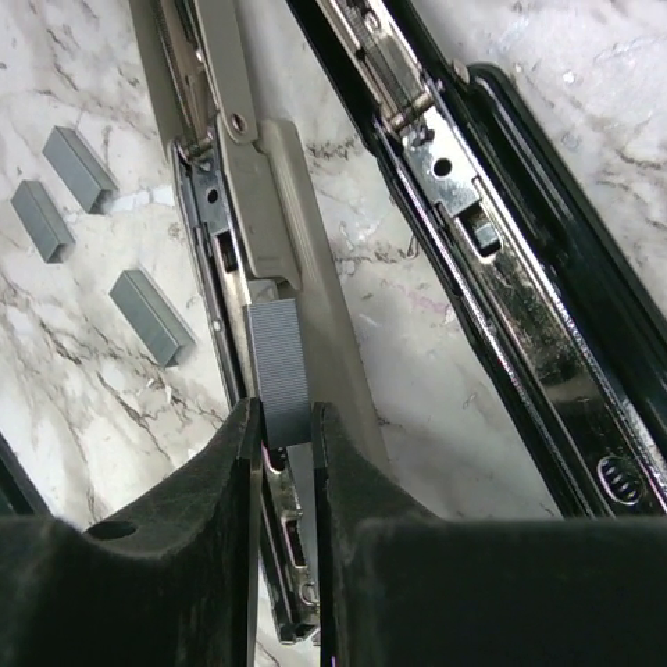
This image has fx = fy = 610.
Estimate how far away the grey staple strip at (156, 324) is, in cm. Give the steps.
Real size ≈ 3.5 cm
Edge pixels: (122, 274), (177, 354)
Apparent size = √((177 − 122)² + (354 − 274)²) = 97 px
Distance from the camera = focal length × real size ÷ apparent size = 610 × 3.5 ÷ 97 = 22.0 cm
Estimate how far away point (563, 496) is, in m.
0.126
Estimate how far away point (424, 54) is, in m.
0.128
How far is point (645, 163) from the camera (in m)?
0.130
